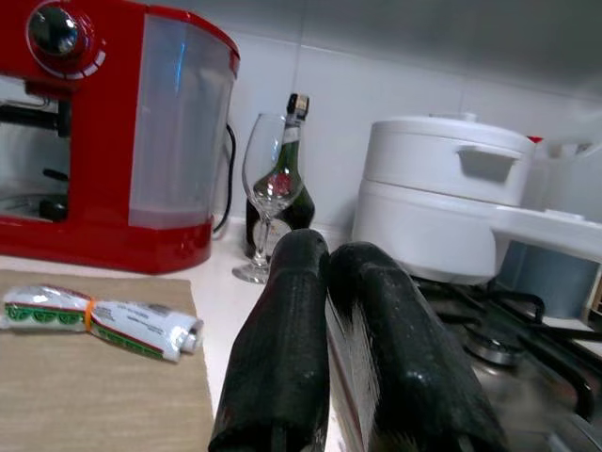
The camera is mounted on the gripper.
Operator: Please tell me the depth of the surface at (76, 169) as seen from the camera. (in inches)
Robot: 15.7 in.
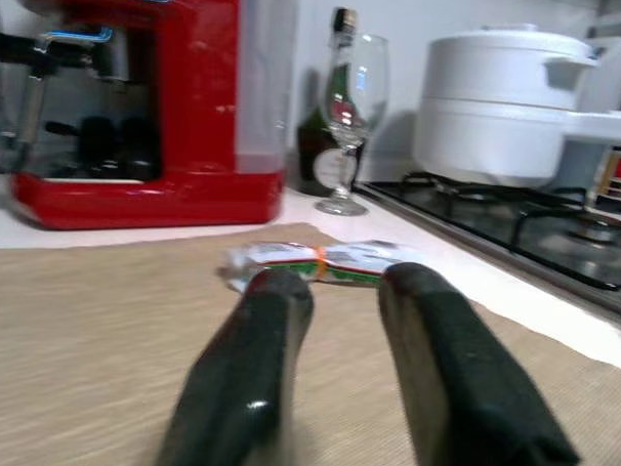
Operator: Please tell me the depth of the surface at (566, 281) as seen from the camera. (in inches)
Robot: 12.5 in.
